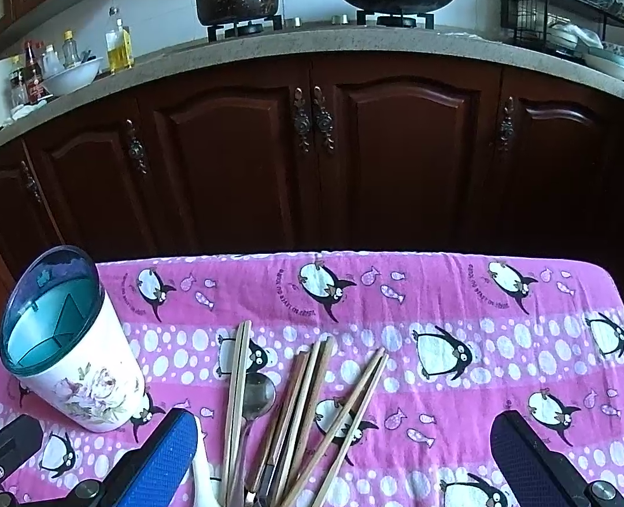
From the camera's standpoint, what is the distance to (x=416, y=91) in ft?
2.187

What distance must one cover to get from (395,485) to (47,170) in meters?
1.075

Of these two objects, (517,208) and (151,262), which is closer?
(151,262)

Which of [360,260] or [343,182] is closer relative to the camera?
[360,260]

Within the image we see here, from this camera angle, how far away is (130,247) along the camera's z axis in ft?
3.066

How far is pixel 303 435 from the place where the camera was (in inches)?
10.06

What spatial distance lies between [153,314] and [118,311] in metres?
0.053

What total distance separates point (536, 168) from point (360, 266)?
649 mm

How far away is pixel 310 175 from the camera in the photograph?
2.616 ft

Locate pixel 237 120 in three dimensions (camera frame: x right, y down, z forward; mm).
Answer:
(-163, -293, 731)

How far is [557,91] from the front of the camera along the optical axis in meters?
0.607

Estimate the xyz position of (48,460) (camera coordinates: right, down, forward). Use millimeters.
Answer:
(-272, 188, 239)

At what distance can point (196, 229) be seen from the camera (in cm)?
89.8

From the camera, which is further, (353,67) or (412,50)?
(353,67)

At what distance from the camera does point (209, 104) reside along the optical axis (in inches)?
27.90

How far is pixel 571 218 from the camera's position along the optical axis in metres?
0.775

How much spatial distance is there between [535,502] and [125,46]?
133.4 centimetres
